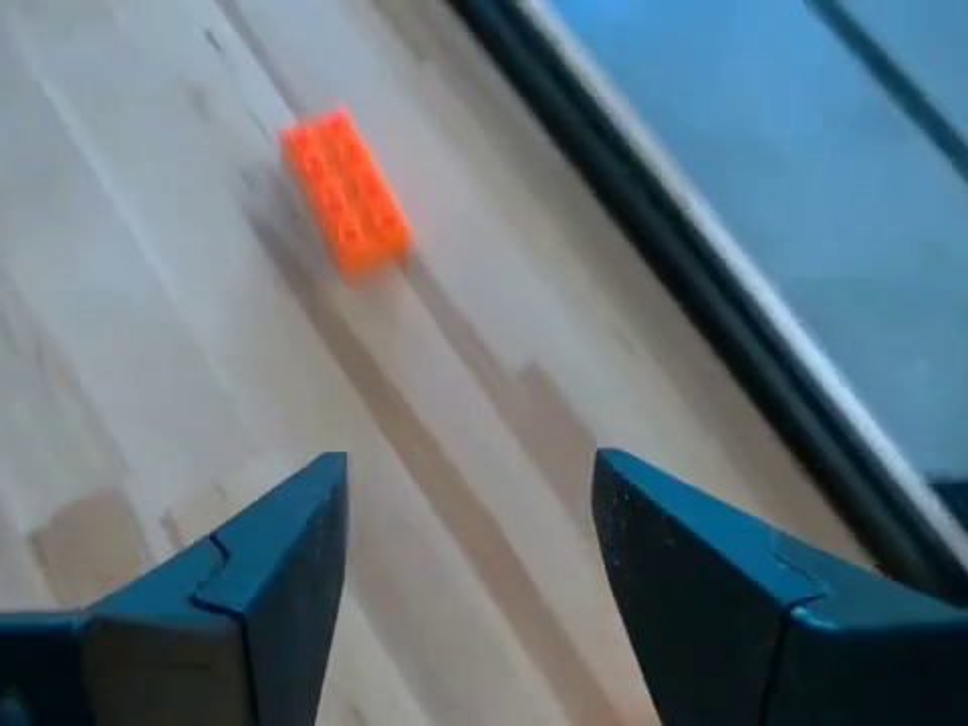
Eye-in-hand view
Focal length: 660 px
Left or right: which way must the jaws travel to line up with the lone orange brick at 345,190?

left

How far does the lone orange brick at 345,190 lie from the point of view of this shot?

11 inches

How far do you have to raise or lower the gripper, in its own frame, to point straight at the lone orange brick at 345,190?

1 inch up

